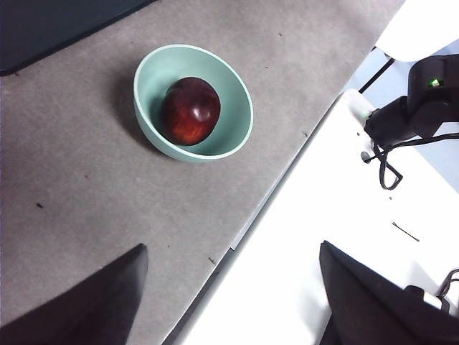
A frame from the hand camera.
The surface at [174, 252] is 0.0 cm above the work surface.
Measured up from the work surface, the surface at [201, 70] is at 3.4 cm.
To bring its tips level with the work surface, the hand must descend 19.3 cm.
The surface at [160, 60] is 4.4 cm above the work surface.
